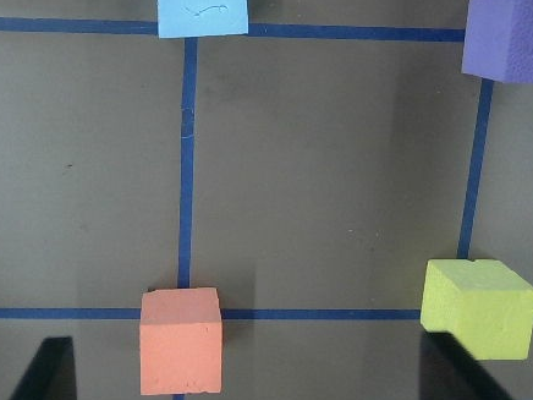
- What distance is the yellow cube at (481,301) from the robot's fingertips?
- approx 340 millimetres
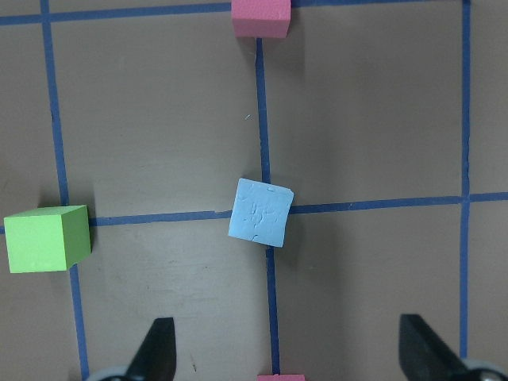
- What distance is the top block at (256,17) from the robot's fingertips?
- approx 305 millimetres
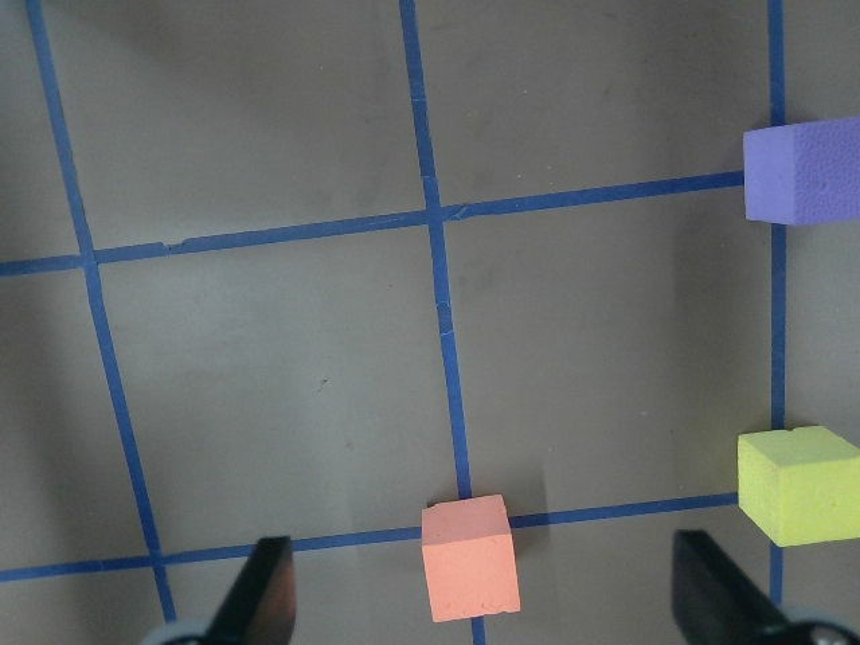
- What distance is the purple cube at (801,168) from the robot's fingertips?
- approx 325 millimetres
